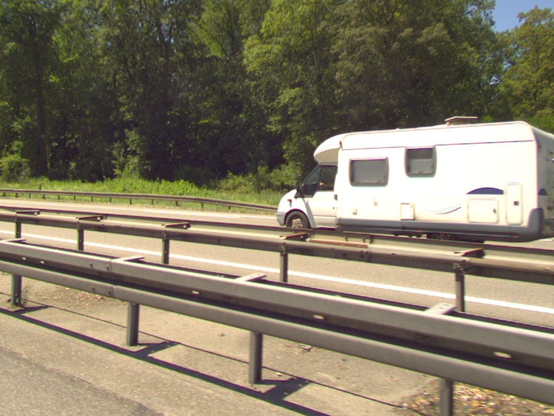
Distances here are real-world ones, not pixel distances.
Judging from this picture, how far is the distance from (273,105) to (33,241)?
125 ft

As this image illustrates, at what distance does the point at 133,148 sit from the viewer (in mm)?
52085

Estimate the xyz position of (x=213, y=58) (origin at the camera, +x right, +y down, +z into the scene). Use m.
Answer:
(-6.31, -14.19, 53.25)

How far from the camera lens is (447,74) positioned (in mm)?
38072

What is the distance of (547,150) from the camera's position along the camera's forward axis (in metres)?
11.1

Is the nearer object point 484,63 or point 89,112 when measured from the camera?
point 484,63

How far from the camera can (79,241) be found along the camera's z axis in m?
12.1

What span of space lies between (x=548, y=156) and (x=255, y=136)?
42403 millimetres

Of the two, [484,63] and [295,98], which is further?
[484,63]

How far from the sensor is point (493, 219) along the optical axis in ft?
38.3

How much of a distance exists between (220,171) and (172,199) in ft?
74.8

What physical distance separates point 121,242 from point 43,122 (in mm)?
63778

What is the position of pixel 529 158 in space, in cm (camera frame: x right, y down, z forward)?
(483, -95, 1130)

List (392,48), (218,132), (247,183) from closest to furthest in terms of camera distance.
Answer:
(392,48) → (247,183) → (218,132)

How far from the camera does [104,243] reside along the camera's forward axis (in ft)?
39.5

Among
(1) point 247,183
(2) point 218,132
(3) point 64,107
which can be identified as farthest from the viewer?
(3) point 64,107

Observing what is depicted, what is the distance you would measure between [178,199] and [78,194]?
31.1 ft

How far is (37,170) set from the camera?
60761mm

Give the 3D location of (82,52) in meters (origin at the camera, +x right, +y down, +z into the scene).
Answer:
(-25.54, -19.70, 69.67)

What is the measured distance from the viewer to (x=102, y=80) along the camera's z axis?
5984 centimetres

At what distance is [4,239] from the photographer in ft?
38.7

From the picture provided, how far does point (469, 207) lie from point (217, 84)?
41016 millimetres

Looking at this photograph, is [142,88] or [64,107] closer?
[142,88]
